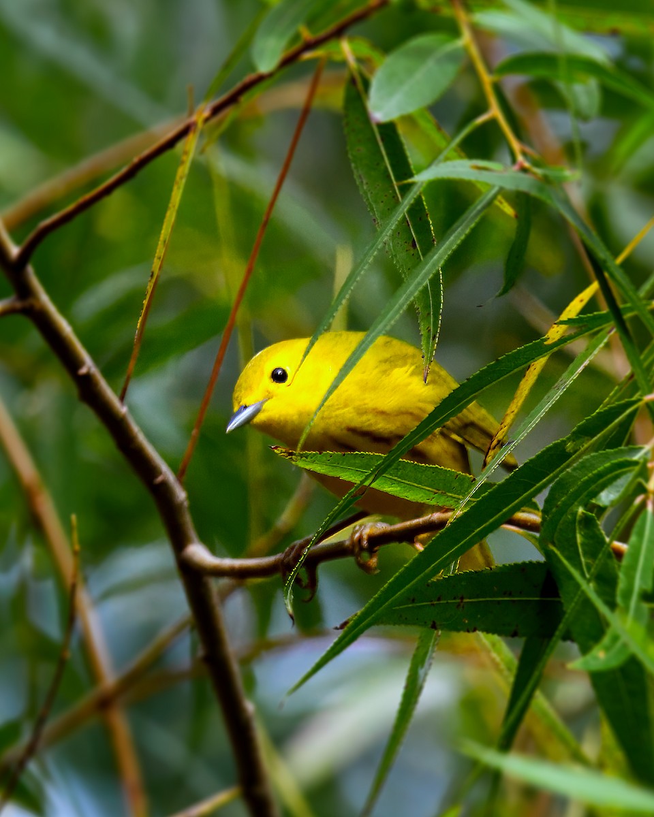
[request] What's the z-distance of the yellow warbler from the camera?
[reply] 54.4 cm.
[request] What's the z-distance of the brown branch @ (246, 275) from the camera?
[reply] 45.2 cm.
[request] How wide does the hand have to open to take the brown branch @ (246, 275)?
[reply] 0.2 cm.
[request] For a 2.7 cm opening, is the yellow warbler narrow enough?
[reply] No.
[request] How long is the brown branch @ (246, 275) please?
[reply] 13.8 cm.
